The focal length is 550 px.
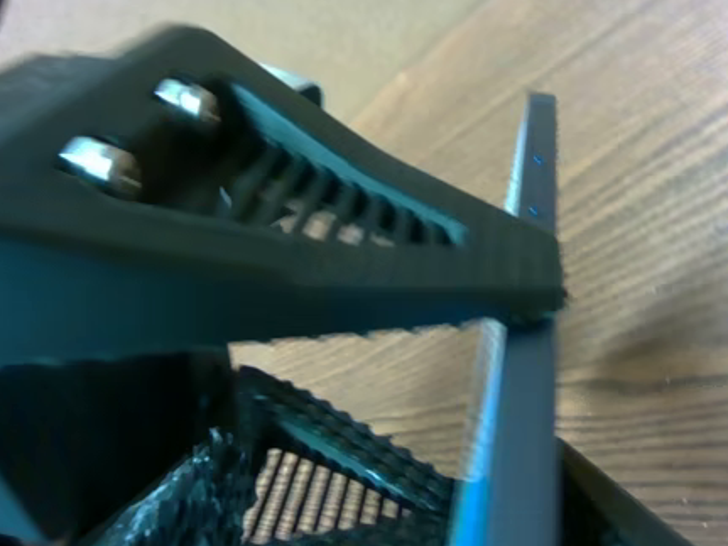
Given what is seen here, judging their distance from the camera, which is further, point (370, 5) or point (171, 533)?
point (370, 5)

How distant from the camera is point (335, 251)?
66 mm

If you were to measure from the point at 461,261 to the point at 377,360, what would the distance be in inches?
11.83

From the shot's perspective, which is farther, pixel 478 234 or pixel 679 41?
pixel 679 41

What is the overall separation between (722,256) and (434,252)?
0.181 meters

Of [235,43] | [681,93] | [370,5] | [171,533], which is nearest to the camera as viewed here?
[171,533]

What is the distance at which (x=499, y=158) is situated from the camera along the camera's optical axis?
350 mm

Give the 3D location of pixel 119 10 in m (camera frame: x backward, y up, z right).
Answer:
(-0.571, 0.270, -0.251)

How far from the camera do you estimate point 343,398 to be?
1.251 ft

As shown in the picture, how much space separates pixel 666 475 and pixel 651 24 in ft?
0.772

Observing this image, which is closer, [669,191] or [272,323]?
[272,323]

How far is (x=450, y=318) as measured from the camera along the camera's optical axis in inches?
2.74

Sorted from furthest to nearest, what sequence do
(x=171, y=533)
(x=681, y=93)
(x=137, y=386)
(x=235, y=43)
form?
(x=235, y=43) > (x=681, y=93) > (x=137, y=386) > (x=171, y=533)

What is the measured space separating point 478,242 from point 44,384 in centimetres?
6.8

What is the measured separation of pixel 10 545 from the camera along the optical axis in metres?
0.111

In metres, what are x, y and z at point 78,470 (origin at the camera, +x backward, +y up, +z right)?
(-0.097, -0.034, -0.049)

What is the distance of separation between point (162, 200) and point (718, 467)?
0.187m

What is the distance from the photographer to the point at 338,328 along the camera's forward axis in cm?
6.7

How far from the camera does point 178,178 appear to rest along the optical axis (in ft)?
0.265

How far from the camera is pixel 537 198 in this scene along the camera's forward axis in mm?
97

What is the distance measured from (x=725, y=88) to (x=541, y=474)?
0.242 meters

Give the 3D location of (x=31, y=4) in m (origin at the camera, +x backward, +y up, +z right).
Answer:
(-0.586, 0.282, -0.348)

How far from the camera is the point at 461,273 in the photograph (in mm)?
69
